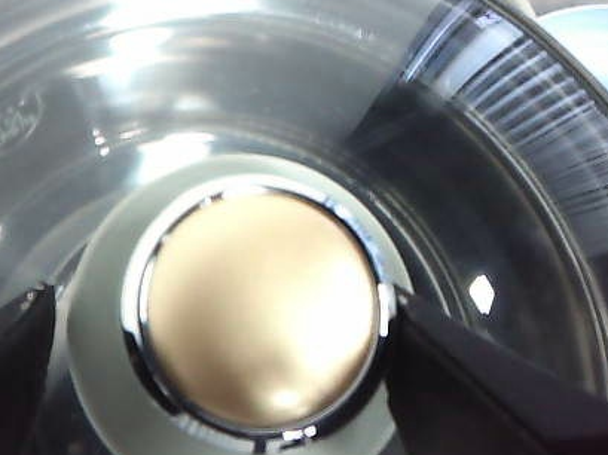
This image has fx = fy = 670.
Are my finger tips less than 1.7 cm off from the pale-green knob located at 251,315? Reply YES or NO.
NO.
